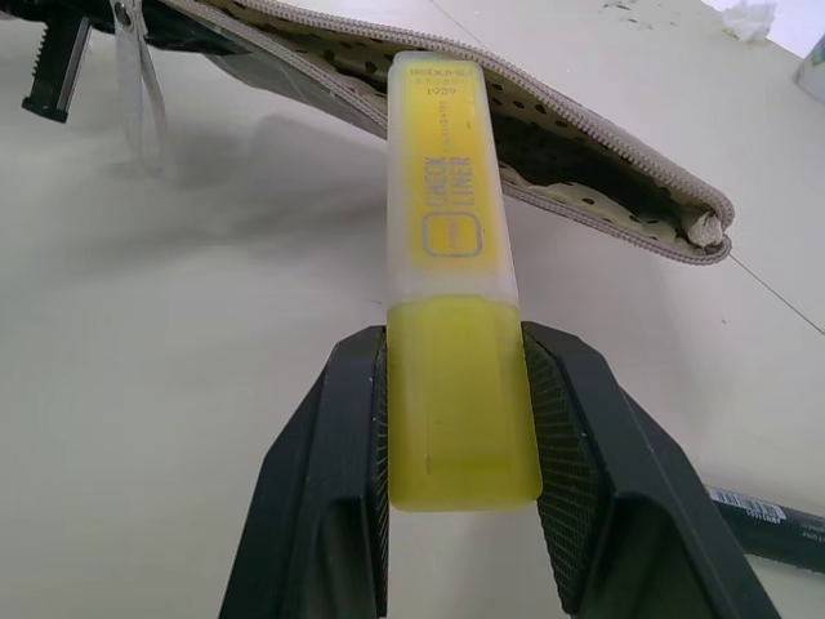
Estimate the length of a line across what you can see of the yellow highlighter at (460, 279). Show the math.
Physical size ~ 2.4 cm
Opposite edges: (388, 282), (514, 278)
Size in pixels = sqrt((514 - 388)**2 + (282 - 278)**2) = 126 px
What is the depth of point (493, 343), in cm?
8.8
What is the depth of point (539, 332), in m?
0.089
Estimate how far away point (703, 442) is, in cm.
18.5
